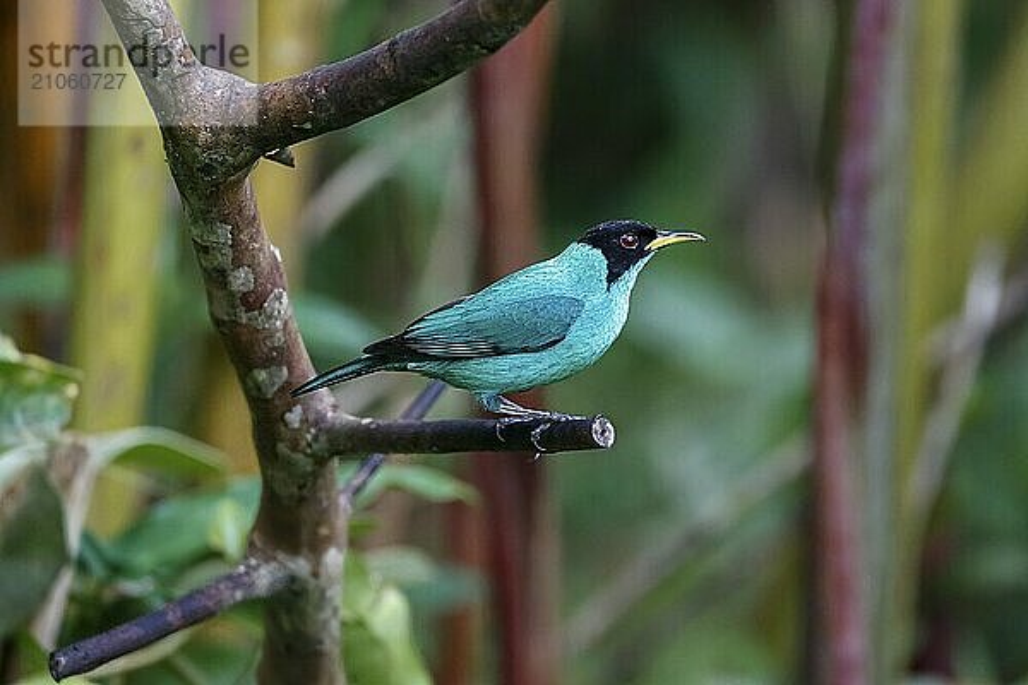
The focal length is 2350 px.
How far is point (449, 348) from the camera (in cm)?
70.2
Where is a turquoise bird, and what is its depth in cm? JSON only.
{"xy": [521, 322], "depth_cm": 70.9}
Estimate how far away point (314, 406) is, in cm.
76.2
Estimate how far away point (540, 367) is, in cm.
70.9
